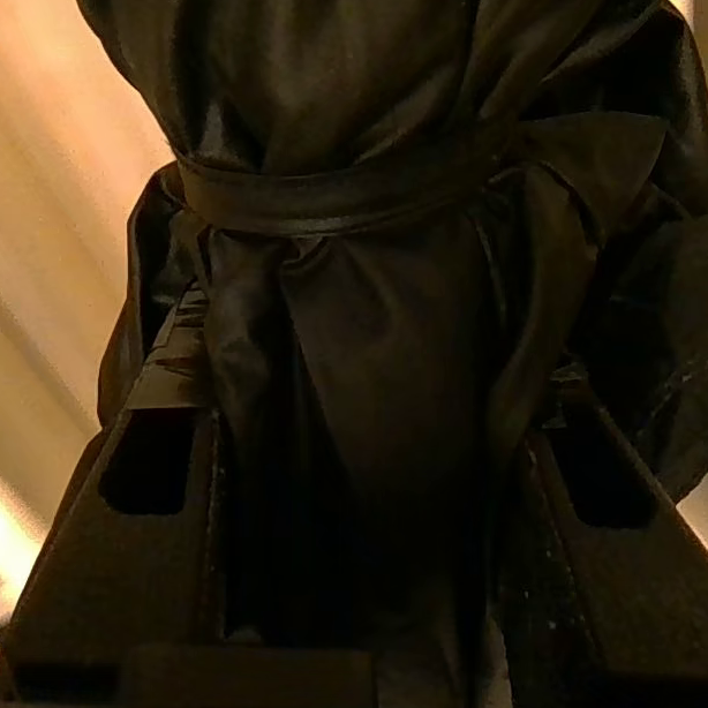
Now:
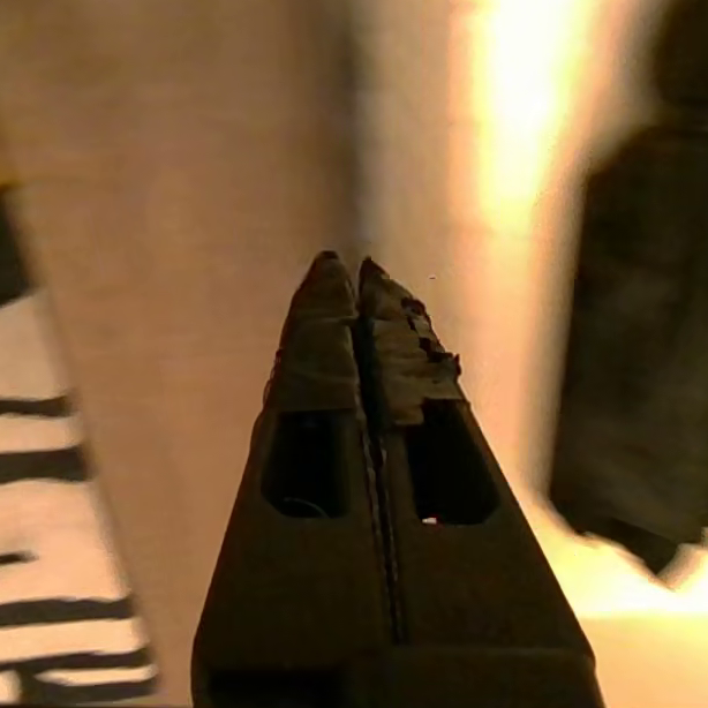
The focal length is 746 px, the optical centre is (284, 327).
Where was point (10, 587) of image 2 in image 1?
out of view
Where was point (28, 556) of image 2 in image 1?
out of view
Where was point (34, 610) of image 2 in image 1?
out of view
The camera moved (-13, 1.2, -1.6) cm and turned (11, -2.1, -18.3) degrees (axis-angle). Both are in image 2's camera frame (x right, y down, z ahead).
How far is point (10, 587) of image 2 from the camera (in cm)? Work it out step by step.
Same point in image 1: out of view, so can't triangulate
Estimated depth ≈ 72.4 cm
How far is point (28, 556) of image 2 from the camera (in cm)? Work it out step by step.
Same point in image 1: out of view, so can't triangulate
Estimated depth ≈ 70.9 cm
